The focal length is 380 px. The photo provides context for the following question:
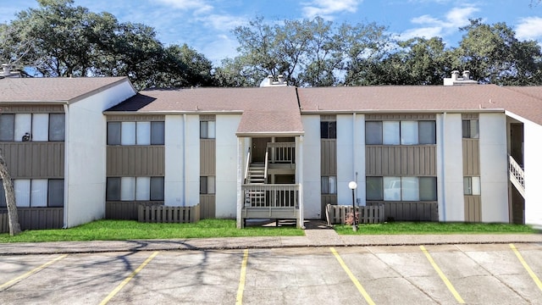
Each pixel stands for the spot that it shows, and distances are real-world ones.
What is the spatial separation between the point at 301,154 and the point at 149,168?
772cm

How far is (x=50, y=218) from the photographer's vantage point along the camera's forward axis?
1563 cm

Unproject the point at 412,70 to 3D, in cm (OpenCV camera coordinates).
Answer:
(1338, -775, 3612)

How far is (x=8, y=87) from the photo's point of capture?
1780 centimetres

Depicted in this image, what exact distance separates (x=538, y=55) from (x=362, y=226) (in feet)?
106

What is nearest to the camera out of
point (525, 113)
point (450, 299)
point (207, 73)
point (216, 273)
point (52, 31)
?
point (450, 299)

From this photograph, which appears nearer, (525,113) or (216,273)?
(216,273)

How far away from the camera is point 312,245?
476 inches

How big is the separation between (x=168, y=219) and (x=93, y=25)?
24.3m

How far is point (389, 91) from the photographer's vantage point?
21.4 meters

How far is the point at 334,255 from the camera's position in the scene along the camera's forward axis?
11055mm

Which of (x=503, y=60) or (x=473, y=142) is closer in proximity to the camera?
(x=473, y=142)

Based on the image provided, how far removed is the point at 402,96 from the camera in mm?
20234

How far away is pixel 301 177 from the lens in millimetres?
14922

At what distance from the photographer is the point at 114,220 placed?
1734cm

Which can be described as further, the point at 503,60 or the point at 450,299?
the point at 503,60

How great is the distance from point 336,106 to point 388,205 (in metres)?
5.30

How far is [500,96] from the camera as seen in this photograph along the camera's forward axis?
19531mm

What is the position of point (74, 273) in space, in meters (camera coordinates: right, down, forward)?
(-4.90, 3.01, 9.51)

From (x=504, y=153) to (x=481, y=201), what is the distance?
241cm

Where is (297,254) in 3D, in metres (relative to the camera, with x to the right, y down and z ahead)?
(0.78, 2.99, 11.15)

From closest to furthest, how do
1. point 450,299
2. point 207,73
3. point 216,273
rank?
point 450,299
point 216,273
point 207,73

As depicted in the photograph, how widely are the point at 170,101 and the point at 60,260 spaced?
11.1 metres
